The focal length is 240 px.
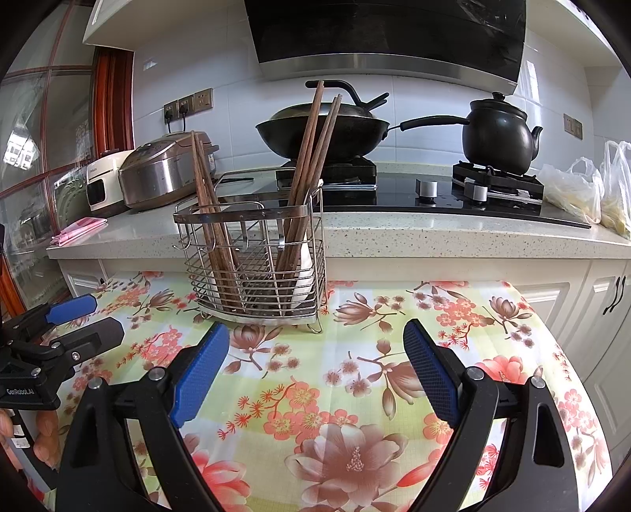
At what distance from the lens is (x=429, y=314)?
0.282 meters

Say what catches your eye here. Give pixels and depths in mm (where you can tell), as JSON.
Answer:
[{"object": "floral-cloth table", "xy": [335, 394], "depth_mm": 194}, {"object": "rice cooker", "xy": [162, 177], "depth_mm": 538}, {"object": "stone counter", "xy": [434, 232], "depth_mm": 275}, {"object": "white spoon", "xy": [306, 272], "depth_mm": 255}, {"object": "wok", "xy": [356, 136], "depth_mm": 427}, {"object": "steel wire utensil caddy", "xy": [252, 272]}]

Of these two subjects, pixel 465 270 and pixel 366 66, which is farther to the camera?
pixel 366 66

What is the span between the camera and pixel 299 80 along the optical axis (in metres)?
0.695

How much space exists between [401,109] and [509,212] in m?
0.593

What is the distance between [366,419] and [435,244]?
0.720ft

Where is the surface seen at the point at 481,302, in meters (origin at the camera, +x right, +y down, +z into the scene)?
(0.237, 0.061, 0.287)

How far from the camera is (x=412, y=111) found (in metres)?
0.699

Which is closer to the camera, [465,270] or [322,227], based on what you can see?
[322,227]

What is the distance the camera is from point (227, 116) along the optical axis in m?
0.780

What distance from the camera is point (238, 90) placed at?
0.726m

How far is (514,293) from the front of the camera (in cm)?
29.3

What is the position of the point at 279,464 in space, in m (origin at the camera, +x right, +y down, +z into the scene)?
(-0.029, 0.153, 0.133)

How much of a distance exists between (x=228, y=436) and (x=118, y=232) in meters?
0.491

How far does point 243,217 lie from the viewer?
20.6 cm

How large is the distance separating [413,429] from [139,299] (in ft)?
1.456

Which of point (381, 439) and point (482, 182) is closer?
point (381, 439)

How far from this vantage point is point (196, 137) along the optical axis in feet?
0.897
